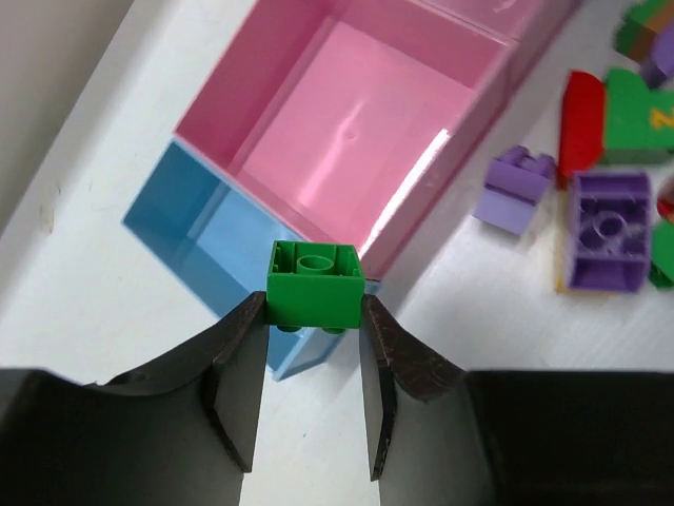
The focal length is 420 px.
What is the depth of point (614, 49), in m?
0.259
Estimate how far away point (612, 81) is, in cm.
23.1
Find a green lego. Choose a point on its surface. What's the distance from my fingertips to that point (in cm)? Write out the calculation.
Where the fingertips would meet: at (314, 303), depth ≈ 14.9 cm
Green lego: at (314, 279), depth ≈ 13.5 cm
Forward = object depth − fingertip depth = 13.5 − 14.9 = -1.4 cm
Right of the fingertips ≈ 0.1 cm
Down from the fingertips ≈ -0.9 cm
Straight-line distance = √(forward² + right² + down²) = √((-1.4)² + 0.1² + (-0.9)²) = 1.7 cm
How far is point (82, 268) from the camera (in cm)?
40.6
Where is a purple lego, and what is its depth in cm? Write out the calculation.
Location: (518, 179)
Edge pixels: (486, 176), (541, 198)
Size in pixels = √((541 − 486)² + (198 − 176)²) = 59 px
Real size ≈ 3.1 cm
Depth = focal length × real size ÷ size in pixels = 420 × 3.1 ÷ 59 = 22.1 cm
